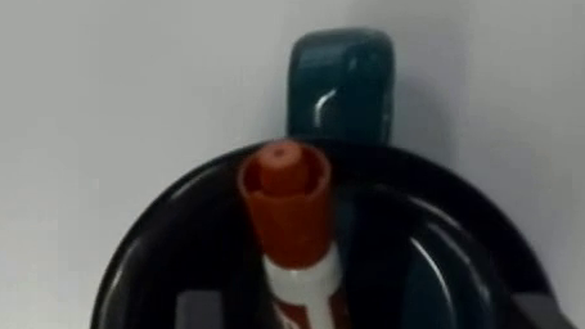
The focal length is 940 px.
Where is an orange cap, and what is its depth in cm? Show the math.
Location: (280, 174)
Edges: (246, 205), (331, 203)
Span in the image = sqrt((331 - 246)^2 + (205 - 203)^2) = 85 px
True span: about 1.7 cm
Distance = focal length * true span / span in the image = 940 * 1.7 / 85 = 18.8 cm
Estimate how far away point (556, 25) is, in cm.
29.1
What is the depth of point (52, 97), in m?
0.317
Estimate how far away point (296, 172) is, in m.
0.192
